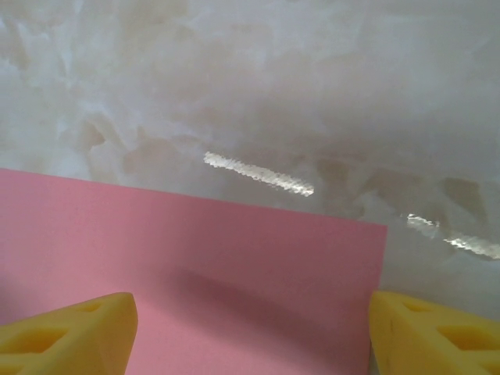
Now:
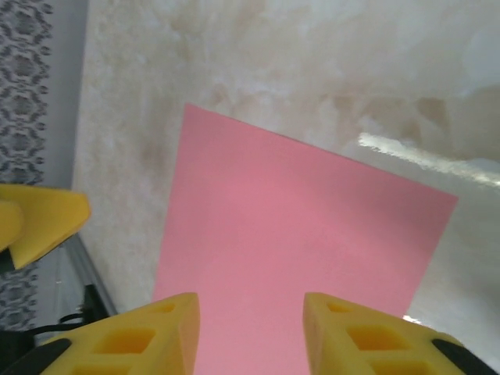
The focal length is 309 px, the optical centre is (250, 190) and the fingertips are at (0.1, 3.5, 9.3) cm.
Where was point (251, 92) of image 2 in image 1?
[162, 135]
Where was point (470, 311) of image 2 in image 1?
out of view
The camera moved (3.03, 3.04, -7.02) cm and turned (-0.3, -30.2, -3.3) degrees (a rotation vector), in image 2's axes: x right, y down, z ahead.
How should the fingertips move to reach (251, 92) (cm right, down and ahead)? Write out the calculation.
Match in image 1: (162, 135)
Lens distortion: small
Corrected for the turn = (162, 135) rotated by (0.3, 30.2, 3.3) degrees = (332, 133)
Shift in x = 332 − 251 = 81 px
Pixels from centre = 332 − 250 = 82 px
Depth = (focal length × move right − pixels from centre × move ahead) / shift = (309 × 3.03 − 82 × (-7.02)) / 81 = (936.27 − (-575.64)) / 81 = 1511.91 / 81 = 18.7 cm
Right of the camera = (x − centre x) × depth / focal length = (251 − 250) × 18.7 / 309 = 0.1 cm
Down from the camera = (y − centre y) × depth / focal length = (92 − 190) × 18.7 / 309 = -5.9 cm
From the fingertips = (right, down, depth) − fingertips = (0.1, -5.9, 18.7) − (0.1, 3.5, 9.3) = (0.0, -9.4, 9.4) cm
If I closed now, would that point be between the fingertips? no
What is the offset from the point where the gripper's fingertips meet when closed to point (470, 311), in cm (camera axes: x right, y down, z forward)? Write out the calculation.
Match in image 1: out of view, so can't triangulate
Depth ≈ 10.0 cm
Right of the camera ≈ 7.3 cm
Down from the camera ≈ 4.0 cm
From the fingertips = (right, down, depth) − fingertips = (7.3, 4.0, 10.0) − (0.1, 3.5, 9.3) = (7.2, 0.5, 0.7) cm
If I closed now, would that point be between the fingertips? no
